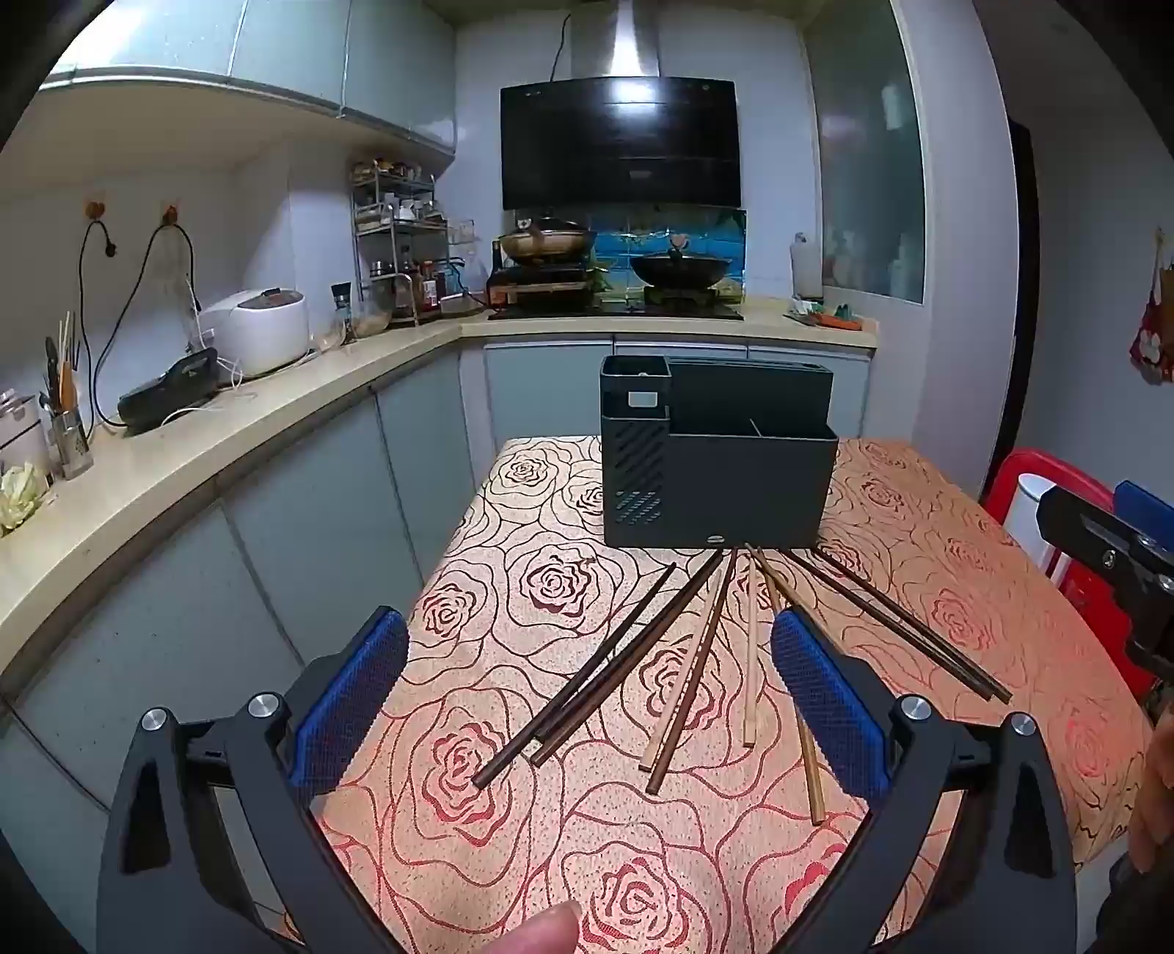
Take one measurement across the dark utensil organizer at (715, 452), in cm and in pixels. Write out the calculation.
Physical span: about 16.7 cm
Opposite edges: (719, 360), (719, 545)
Span in the image = 545 - 360 = 185 px
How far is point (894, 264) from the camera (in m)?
0.881
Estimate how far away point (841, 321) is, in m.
1.102
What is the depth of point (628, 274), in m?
1.572
